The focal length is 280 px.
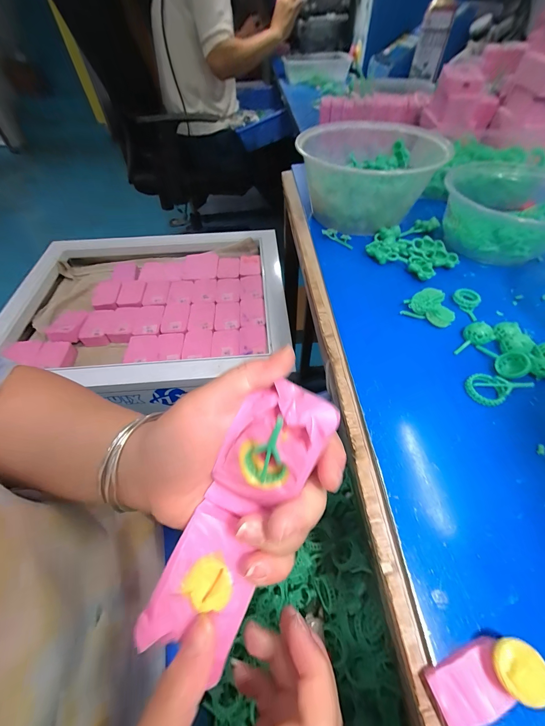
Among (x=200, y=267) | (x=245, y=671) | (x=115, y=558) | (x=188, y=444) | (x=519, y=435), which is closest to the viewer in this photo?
(x=188, y=444)

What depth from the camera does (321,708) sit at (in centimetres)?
11.4

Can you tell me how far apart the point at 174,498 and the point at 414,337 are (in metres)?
0.221

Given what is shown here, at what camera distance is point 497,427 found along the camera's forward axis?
0.193 metres

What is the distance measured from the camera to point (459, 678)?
12.0 centimetres

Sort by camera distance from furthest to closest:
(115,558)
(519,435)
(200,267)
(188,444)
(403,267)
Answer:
(200,267) → (403,267) → (115,558) → (519,435) → (188,444)

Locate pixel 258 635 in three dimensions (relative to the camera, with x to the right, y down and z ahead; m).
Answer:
(-0.008, 0.162, 0.166)

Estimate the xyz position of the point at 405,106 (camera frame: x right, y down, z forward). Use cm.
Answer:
(22.5, -43.4, 47.3)

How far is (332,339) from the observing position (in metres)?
0.246

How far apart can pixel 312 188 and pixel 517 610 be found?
0.397m

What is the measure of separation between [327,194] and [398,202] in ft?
0.266

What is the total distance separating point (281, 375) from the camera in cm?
13.9

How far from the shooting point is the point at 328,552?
0.243 metres

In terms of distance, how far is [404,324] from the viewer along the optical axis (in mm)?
252

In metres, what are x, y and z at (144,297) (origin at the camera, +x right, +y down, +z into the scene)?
(-0.246, -0.125, 0.536)

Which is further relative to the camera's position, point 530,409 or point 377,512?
point 530,409

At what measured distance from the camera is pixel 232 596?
138 mm

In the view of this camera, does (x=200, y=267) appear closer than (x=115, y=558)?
No

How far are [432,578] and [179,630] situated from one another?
131 millimetres

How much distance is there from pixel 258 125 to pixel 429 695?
4.157 feet

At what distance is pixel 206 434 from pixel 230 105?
132.4 cm

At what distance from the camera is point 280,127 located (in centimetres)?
94.3

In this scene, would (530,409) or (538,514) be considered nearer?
(538,514)
